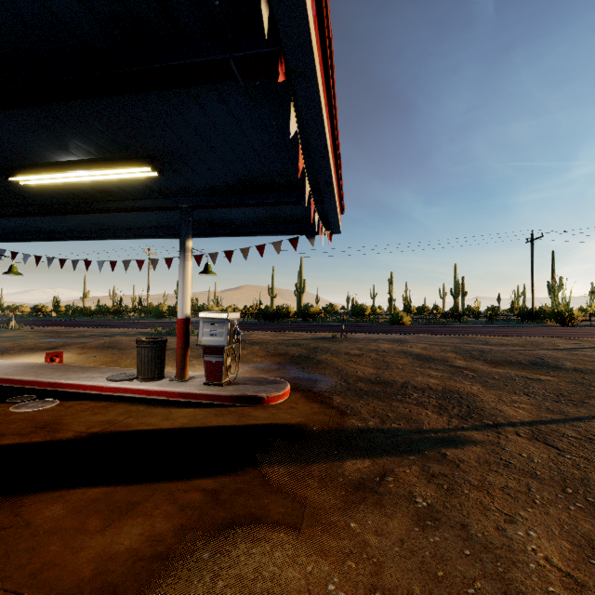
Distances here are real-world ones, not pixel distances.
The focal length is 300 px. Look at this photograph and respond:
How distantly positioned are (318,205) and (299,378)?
14.3ft

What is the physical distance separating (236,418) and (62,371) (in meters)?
5.25

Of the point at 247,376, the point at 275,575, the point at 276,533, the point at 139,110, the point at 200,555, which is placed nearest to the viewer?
the point at 275,575

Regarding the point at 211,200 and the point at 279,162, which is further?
the point at 211,200

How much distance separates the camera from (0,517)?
266 centimetres

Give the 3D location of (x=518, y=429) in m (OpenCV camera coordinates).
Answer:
(3.37, 2.02, 4.54)

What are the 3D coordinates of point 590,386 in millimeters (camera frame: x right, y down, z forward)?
(6697, 2027, 6793)

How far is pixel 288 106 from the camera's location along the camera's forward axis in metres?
3.61

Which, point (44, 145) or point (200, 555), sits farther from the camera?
point (44, 145)

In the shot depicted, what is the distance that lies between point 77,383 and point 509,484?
24.9 ft

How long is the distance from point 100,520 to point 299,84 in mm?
4331

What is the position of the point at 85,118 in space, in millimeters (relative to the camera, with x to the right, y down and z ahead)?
(-2788, -2359, 3922)

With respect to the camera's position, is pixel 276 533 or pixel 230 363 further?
pixel 230 363

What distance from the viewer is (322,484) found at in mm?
3250

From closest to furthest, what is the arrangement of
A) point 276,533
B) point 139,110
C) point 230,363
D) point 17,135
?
point 276,533, point 139,110, point 17,135, point 230,363

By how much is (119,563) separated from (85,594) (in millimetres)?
243

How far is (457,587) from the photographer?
2053 millimetres

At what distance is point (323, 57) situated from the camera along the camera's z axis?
323cm

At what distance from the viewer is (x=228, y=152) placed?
15.4ft

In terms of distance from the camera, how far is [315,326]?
69.5 ft

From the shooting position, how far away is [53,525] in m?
2.51

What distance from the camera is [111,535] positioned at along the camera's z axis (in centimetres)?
241

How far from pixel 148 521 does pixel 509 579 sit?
2842 millimetres
